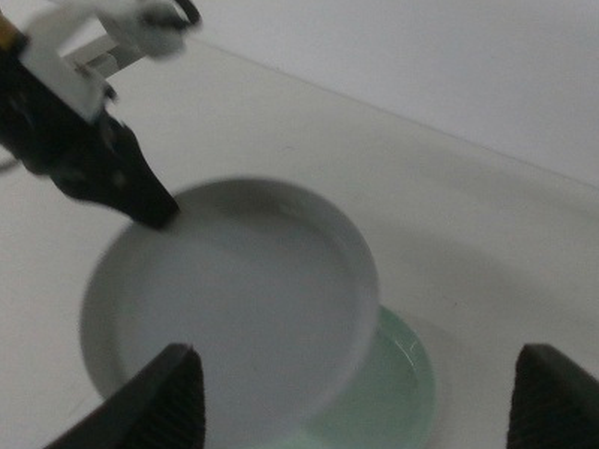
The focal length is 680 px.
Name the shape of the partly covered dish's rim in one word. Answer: Round
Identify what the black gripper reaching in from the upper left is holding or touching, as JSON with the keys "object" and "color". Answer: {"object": "dish", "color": "grey"}
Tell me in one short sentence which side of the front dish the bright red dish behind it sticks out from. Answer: The dish behind is pale green, not red, and it sticks out at the lower right.
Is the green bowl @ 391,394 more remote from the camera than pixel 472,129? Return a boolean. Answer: false
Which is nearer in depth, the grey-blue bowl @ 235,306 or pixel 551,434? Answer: pixel 551,434
